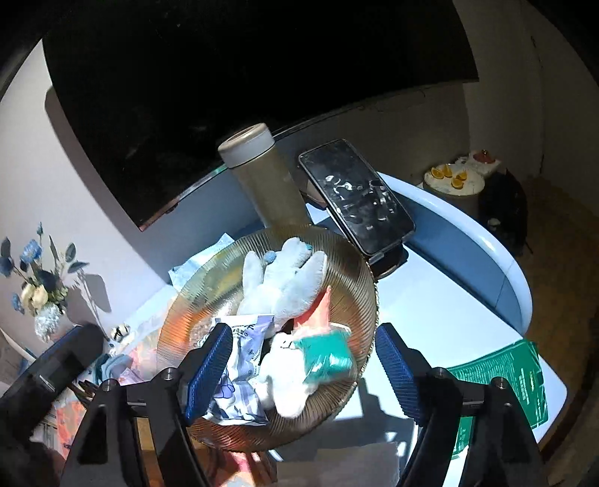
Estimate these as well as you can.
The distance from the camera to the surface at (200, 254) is 34cm.
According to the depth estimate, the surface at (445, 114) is 53cm from the camera.
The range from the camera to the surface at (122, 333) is 41cm.
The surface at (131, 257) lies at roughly 40cm from the camera.
